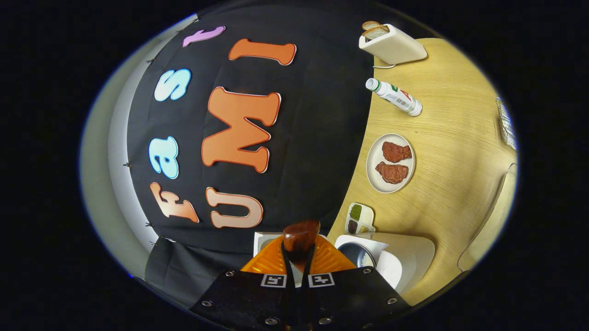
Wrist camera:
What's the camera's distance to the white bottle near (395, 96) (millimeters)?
Maybe 257 mm.
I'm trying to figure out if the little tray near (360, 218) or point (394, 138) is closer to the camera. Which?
The closer one is point (394, 138).
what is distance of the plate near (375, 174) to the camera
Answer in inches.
Roughly 18.9 in.
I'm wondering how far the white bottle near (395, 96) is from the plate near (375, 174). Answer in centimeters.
Roughly 31.9 cm.
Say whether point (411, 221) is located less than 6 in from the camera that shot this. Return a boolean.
False
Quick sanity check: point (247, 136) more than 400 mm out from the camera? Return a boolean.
True
